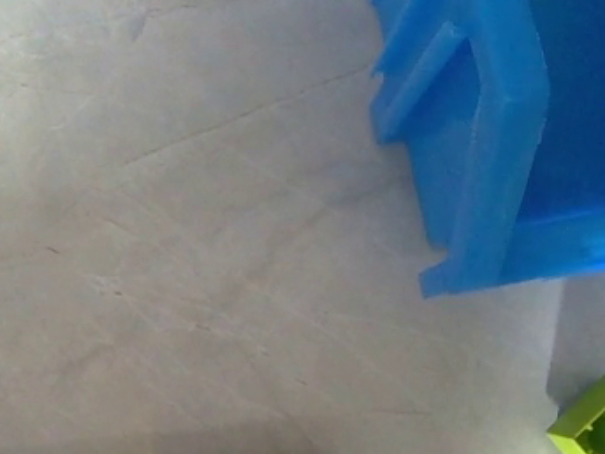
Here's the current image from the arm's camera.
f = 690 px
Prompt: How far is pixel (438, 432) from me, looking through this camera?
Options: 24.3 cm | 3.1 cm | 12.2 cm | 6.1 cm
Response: 24.3 cm

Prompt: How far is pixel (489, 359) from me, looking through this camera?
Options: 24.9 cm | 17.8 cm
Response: 24.9 cm

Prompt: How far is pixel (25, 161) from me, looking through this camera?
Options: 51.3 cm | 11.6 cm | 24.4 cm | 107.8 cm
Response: 24.4 cm

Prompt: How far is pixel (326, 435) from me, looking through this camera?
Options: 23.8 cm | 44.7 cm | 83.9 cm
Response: 23.8 cm

